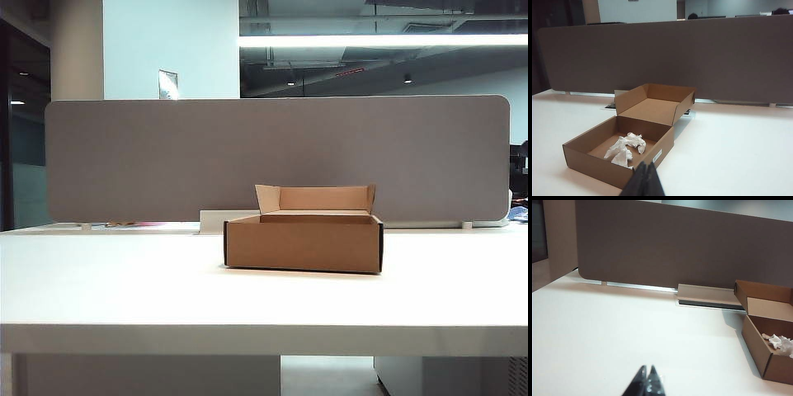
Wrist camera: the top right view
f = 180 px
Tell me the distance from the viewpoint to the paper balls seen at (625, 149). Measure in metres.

0.451 metres

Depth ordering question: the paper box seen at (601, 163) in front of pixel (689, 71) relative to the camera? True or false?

true

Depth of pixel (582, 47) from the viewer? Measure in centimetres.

87.9 centimetres

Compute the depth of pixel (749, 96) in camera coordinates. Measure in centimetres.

74.2 centimetres

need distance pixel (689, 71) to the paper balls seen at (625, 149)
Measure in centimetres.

44.1 centimetres

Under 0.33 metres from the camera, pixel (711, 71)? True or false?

false

